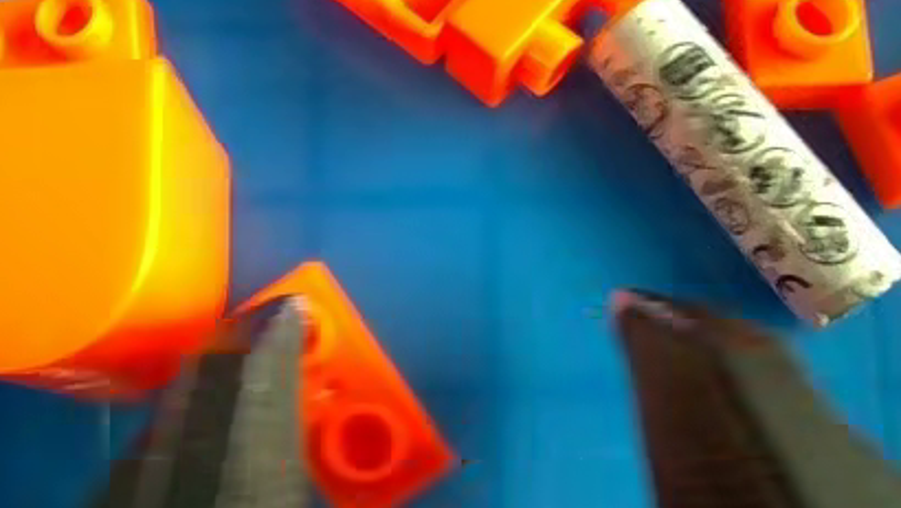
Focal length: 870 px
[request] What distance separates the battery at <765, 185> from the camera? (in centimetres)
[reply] about 11 centimetres
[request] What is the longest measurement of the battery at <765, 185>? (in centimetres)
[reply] about 5 centimetres
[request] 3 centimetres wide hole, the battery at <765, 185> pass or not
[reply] yes
